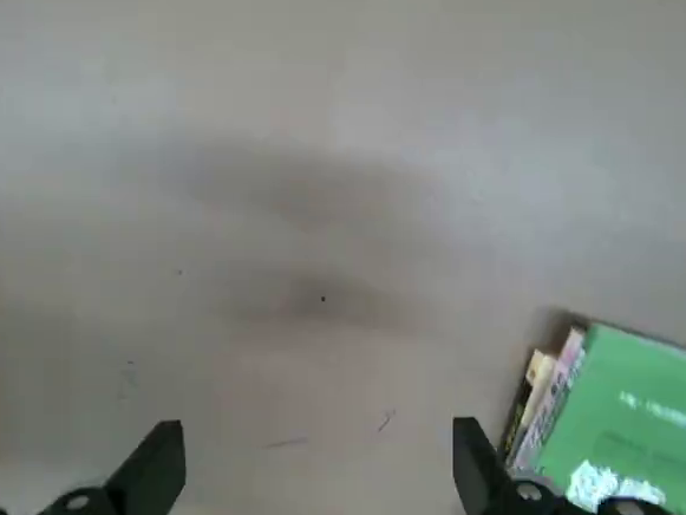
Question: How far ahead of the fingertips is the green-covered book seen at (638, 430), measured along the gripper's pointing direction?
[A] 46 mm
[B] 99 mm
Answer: B

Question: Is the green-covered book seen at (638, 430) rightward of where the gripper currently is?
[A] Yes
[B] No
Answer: A

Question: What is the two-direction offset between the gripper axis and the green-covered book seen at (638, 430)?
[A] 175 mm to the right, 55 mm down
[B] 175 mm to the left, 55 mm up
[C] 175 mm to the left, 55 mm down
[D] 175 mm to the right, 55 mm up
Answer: A

